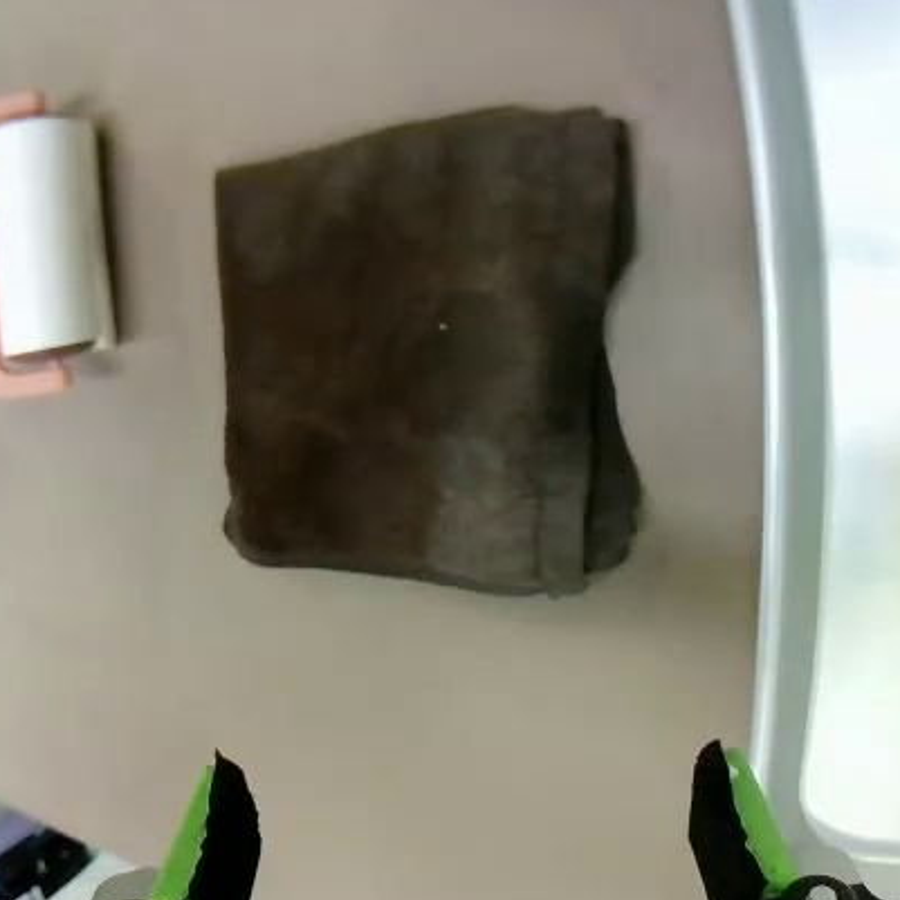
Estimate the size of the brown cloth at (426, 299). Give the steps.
True size ~ 15.8 cm
Opposite edges: (421, 124), (434, 579)
Apparent size = sqrt((434 - 421)**2 + (579 - 124)**2) = 455 px
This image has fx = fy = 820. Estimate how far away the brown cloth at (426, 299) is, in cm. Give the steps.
Depth = focal length * true size / apparent size = 820 * 15.8 / 455 = 28.5 cm
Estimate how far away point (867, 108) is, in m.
0.192
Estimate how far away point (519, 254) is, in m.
0.241
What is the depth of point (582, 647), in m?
0.289
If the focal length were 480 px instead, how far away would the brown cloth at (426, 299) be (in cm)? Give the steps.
Depth = focal length * true size / apparent size = 480 * 15.8 / 455 = 16.7 cm
